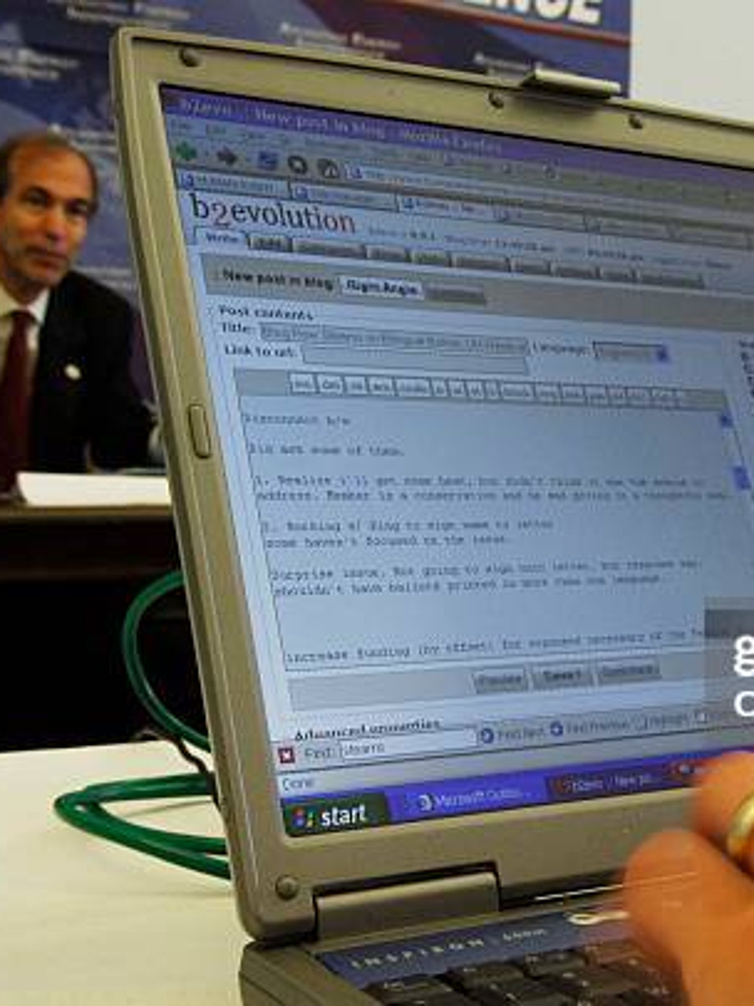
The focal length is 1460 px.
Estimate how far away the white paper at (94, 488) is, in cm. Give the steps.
Edges: (19, 489), (169, 489)
True size ~ 18.9 cm
Size in pixels = 169 - 19 = 150 px
Depth = focal length * true size / size in pixels = 1460 * 18.9 / 150 = 184.0 cm
